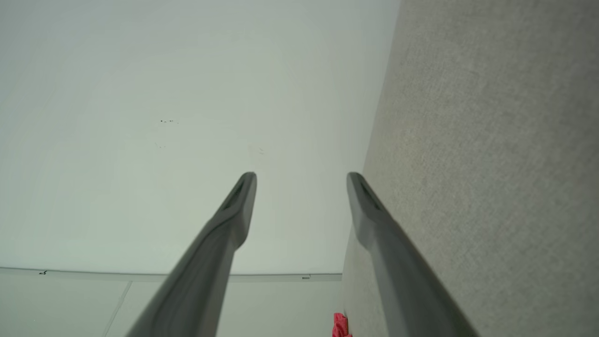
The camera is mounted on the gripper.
Could you estimate how far point x=141, y=136 is from the camera in m? Return JSON. Answer: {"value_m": 0.652}
Which is nearer to the camera, would you say: point x=356, y=123 or point x=206, y=184? Return JSON. Answer: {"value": "point x=356, y=123"}
How do point x=230, y=52 and point x=514, y=155 compare, which is closer to the camera? Return JSON. Answer: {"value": "point x=514, y=155"}
How far away from the viewer does point x=95, y=197 sit in m? Return JSON. Answer: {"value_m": 0.794}
Tell me how far into the scene point x=388, y=265 sits, measured from the camera. Answer in m. Return JSON. Answer: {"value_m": 0.067}
